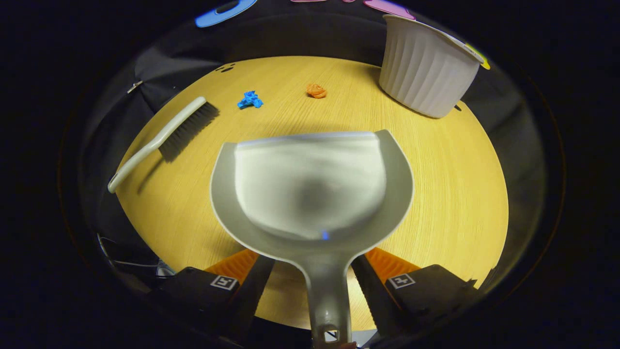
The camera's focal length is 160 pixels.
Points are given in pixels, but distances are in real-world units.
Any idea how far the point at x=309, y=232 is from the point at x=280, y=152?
approximately 10.9 centimeters
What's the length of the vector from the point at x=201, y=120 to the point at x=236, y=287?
approximately 30.0 centimeters
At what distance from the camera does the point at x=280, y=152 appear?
approximately 18.0 centimeters
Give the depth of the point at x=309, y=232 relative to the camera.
approximately 14.7 centimeters
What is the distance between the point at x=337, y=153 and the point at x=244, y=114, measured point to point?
approximately 19.1 centimeters
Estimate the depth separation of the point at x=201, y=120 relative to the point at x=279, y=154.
approximately 3.9 centimeters
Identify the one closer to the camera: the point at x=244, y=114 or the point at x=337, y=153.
the point at x=337, y=153
